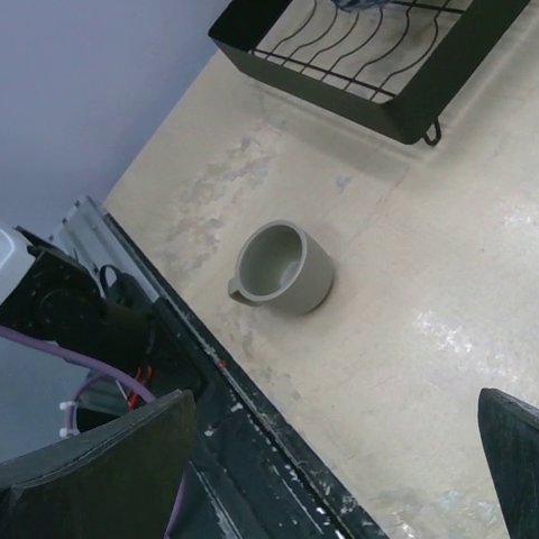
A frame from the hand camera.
<question>Horizontally in the frame, is the dish rack near 378,64 to the right or left of the hand?</question>
<answer>right</answer>
<question>Which way must the cup move, left or right in the image, to line up with the gripper?</question>
<answer>right</answer>
<question>The direction from the dish rack near 378,64 to the cup in the image: down or up?</question>
<answer>down</answer>
<question>After a forward step of 90 cm, would the gripper's fingertips sit short of the dish rack near 378,64?</question>
<answer>Nope.</answer>
